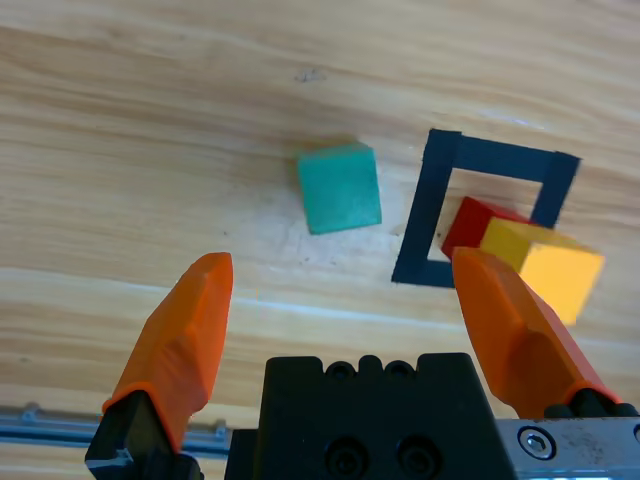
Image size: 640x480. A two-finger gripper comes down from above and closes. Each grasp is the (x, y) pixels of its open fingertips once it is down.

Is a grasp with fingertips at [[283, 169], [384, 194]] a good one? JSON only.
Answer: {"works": true}

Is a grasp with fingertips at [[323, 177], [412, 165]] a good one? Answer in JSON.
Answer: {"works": false, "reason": "finger_hits_object"}

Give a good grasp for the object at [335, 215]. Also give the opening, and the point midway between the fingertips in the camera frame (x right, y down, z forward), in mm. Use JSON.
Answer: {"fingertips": [[282, 191], [386, 174]], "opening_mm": 62, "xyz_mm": [9, -35, 232]}

